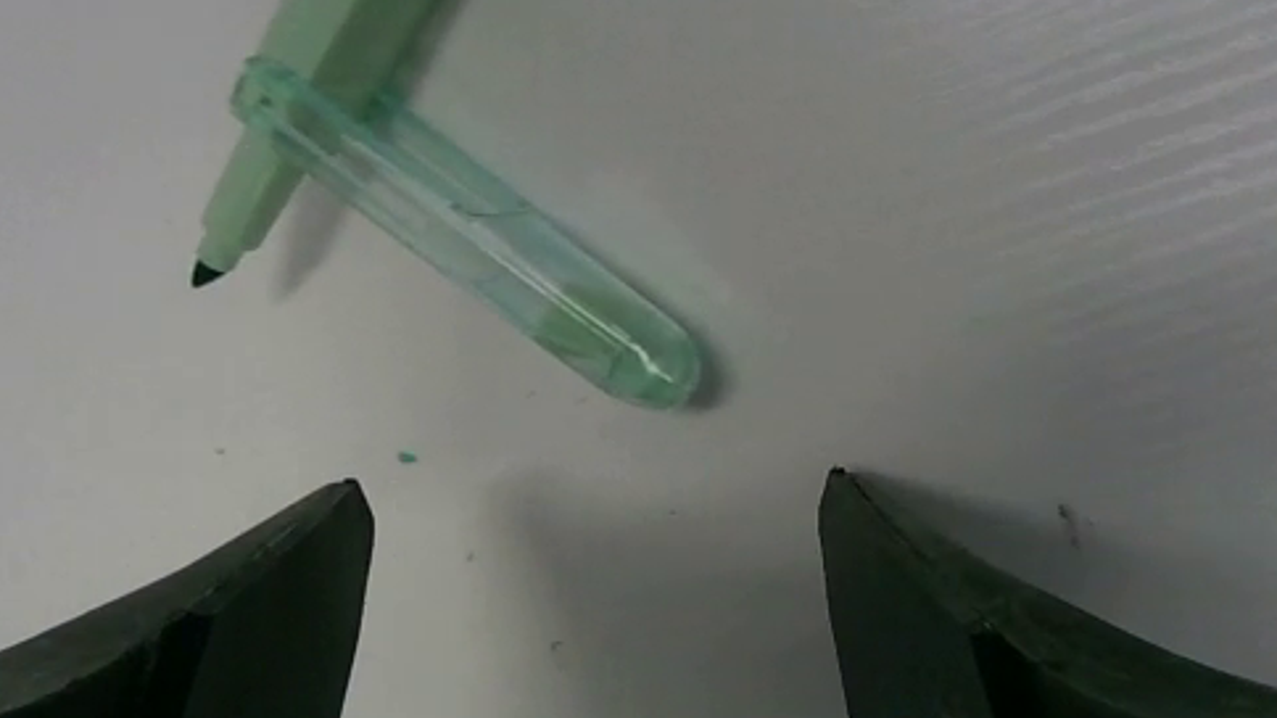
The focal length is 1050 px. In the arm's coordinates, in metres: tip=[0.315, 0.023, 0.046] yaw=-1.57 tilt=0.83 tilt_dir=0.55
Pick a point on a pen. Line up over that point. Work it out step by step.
Pen: at (328, 40)
Spot straight below the gripper: (660, 463)
Error right in the image ≈ -0.048 m
Error up in the image ≈ 0.066 m
Image right, in the arm's axes = (cos(yaw), sin(yaw)) = (cos(-1.57), sin(-1.57)) = (0.001, -1.000)
Image up, in the arm's axes = (-sin(yaw), cos(yaw)) = (1.000, 0.001)
Move = error right × image right + error up × image up = -0.048 × (0.001, -1.000) + 0.066 × (1.000, 0.001) = (0.066, 0.048) m
New position = tip + move = (0.315, 0.023) + (0.066, 0.048) = (0.381, 0.071) m
Length of the move = √(0.066² + 0.048²) = 0.082 m
Lined up already (within 0.02 m)? 0.082 ≥ 0.02, so no
